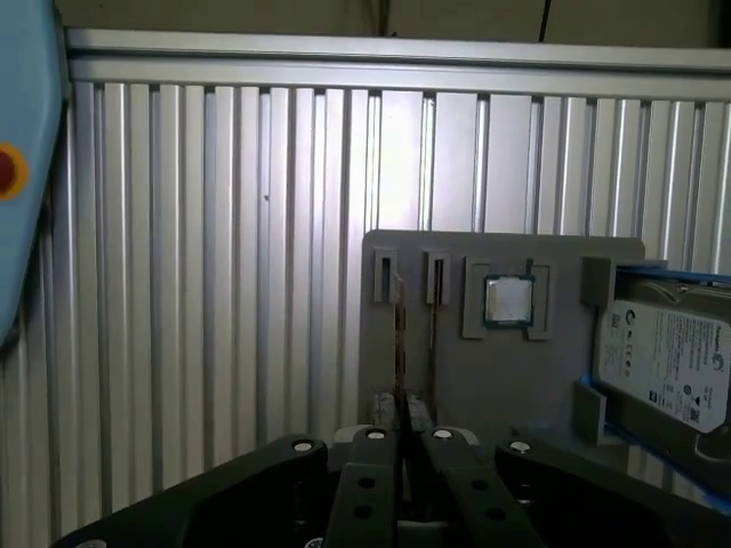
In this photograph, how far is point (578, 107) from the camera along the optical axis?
0.322 meters

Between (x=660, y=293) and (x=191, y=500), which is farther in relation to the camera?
(x=660, y=293)

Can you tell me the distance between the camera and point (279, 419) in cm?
34.0

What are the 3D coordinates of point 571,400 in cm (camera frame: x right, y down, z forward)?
(15.1, 8.9, 33.1)

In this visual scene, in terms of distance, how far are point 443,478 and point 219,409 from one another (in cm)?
28.2

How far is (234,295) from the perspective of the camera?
333mm

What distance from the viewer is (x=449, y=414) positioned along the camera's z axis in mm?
331

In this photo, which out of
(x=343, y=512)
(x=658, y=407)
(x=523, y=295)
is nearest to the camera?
(x=343, y=512)

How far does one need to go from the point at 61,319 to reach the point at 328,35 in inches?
11.22

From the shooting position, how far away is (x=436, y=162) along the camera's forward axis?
0.326 metres

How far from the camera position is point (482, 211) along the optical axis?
1.076 feet

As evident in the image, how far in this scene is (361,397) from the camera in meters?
0.335

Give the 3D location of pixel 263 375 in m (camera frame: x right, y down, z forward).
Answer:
(-0.078, 0.072, 0.339)

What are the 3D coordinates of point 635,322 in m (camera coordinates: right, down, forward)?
(0.166, 0.027, 0.277)

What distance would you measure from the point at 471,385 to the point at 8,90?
370 mm

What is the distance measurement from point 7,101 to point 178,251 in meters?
0.141

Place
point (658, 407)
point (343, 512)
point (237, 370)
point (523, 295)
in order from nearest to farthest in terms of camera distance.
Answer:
point (343, 512), point (658, 407), point (523, 295), point (237, 370)

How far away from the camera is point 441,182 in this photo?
32.7 cm

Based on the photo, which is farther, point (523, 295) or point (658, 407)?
point (523, 295)

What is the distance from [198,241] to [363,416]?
17.8 centimetres

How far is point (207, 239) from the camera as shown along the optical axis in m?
0.330

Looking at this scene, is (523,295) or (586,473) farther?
(523,295)

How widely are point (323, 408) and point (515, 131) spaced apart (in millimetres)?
247
